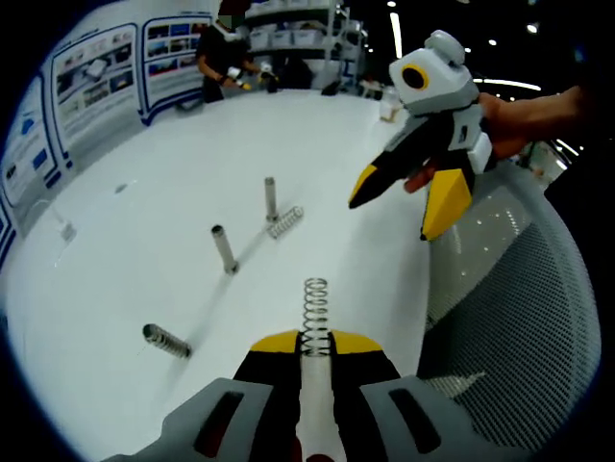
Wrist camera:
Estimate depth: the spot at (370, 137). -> It's roughly 21 inches from the lens.
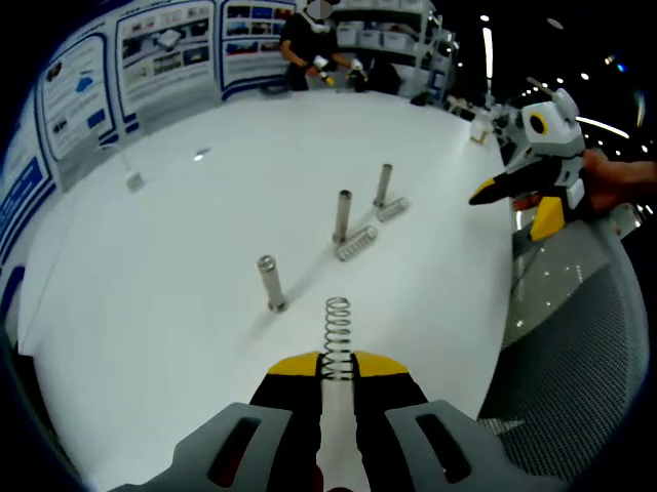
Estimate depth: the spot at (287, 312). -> It's roughly 7 inches from the lens.
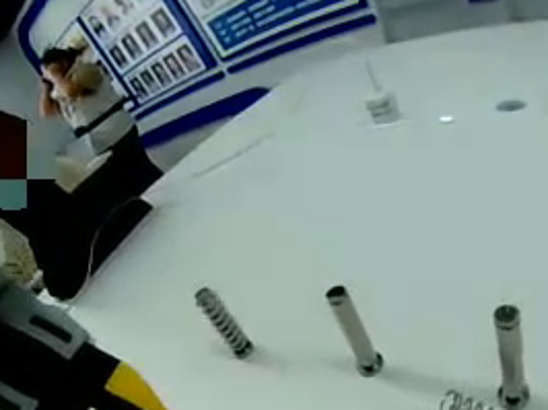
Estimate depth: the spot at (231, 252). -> It's roughly 18 inches from the lens.
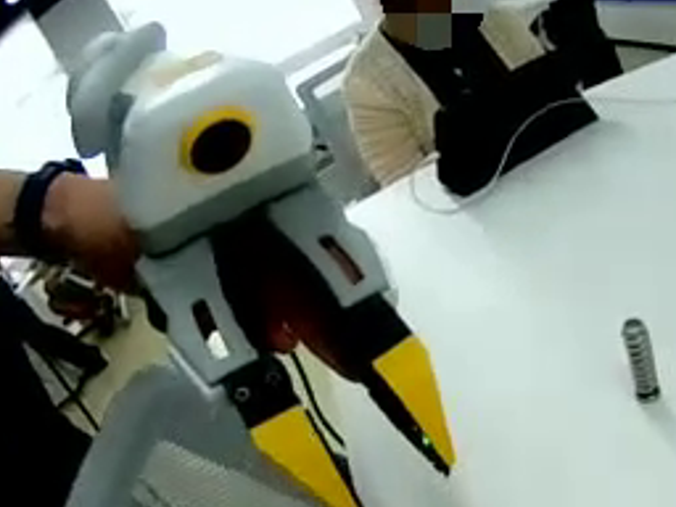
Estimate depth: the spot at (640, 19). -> It's roughly 122 inches from the lens.
